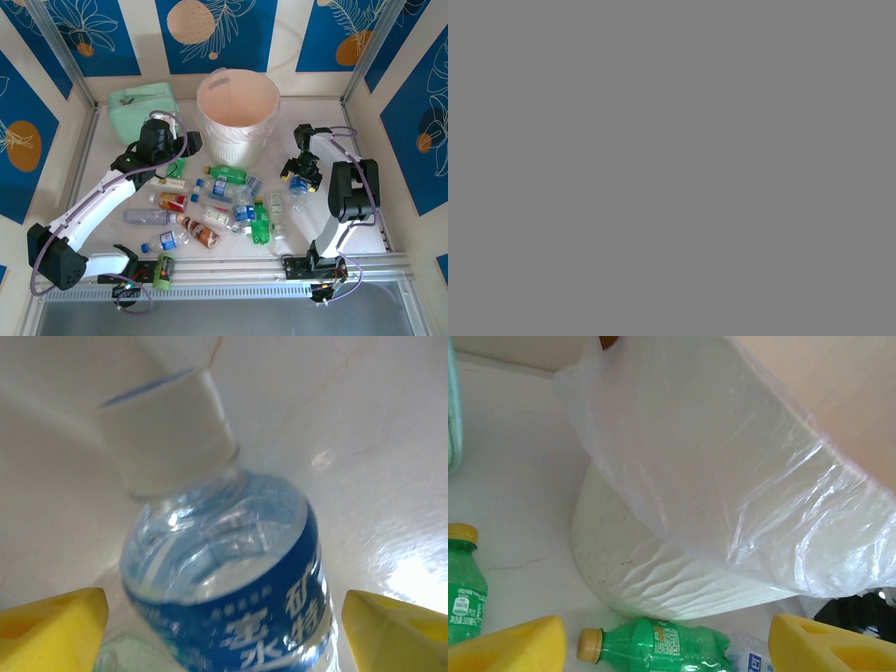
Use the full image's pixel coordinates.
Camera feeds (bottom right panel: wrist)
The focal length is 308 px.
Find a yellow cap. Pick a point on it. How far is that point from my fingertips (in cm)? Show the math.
Where the fingertips would meet: pixel (666, 631), depth ≈ 9.4 cm
Yellow cap: pixel (590, 645), depth ≈ 27.9 cm
Ahead = object depth - fingertip depth = 27.9 - 9.4 = 18.5 cm
Right of the fingertips ≈ -6.7 cm
Down from the fingertips ≈ 8.3 cm
Straight-line distance = sqrt(ahead^2 + right^2 + down^2) = sqrt(18.5^2 + (-6.7)^2 + 8.3^2) = 21.4 cm
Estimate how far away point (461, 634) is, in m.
0.23
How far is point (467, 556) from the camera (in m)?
0.27
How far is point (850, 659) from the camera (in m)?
0.07
